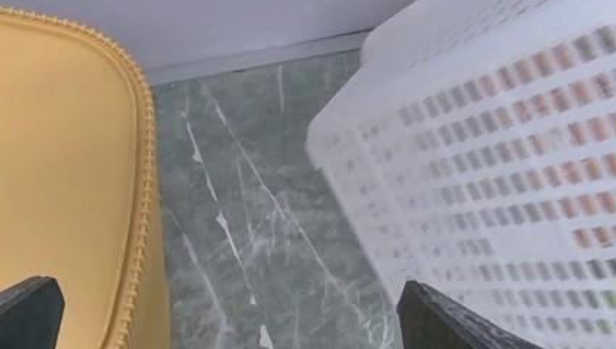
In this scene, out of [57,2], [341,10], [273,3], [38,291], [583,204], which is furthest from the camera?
[341,10]

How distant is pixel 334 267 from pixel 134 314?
36.8 cm

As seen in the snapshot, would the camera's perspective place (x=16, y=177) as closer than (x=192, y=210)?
Yes

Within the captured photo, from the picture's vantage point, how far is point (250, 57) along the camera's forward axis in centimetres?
70.2

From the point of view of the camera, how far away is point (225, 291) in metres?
0.561

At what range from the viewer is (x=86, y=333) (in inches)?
8.91

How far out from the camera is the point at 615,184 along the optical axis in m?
0.273

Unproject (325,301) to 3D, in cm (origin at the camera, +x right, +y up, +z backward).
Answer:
(1.5, -11.9, -58.2)

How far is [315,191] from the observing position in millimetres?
637

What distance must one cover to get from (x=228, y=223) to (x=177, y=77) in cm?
17.7

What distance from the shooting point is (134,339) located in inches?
10.43

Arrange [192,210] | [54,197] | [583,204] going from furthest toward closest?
[192,210] → [583,204] → [54,197]

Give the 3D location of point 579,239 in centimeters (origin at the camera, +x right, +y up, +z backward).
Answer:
(12.1, -3.0, -29.0)

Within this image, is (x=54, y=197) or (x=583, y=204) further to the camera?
(x=583, y=204)

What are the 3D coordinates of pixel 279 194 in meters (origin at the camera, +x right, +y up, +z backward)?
(-0.030, -0.021, -0.626)

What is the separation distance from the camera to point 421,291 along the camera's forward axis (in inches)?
5.44

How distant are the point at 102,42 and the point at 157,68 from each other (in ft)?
1.241

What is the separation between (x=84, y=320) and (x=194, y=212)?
36.6 cm

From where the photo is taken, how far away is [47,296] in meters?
0.133

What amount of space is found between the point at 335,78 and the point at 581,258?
0.459 metres

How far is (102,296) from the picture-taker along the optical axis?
0.234m

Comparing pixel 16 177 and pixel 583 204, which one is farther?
pixel 583 204

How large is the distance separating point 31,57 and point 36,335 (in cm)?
19.1
